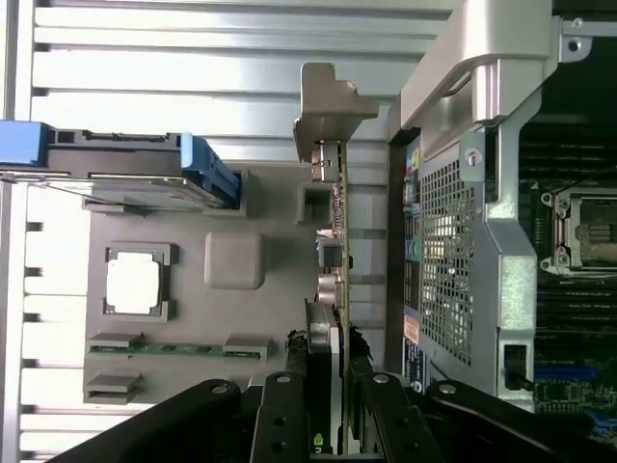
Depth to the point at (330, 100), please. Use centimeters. 12.5 cm
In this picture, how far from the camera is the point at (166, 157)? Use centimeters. 17.5 cm
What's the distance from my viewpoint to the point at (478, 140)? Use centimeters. 17.9 cm
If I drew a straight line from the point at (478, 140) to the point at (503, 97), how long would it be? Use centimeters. 2.1 cm
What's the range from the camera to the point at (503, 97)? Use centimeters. 16.8 cm
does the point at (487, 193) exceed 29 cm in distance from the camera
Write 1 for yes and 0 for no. 0
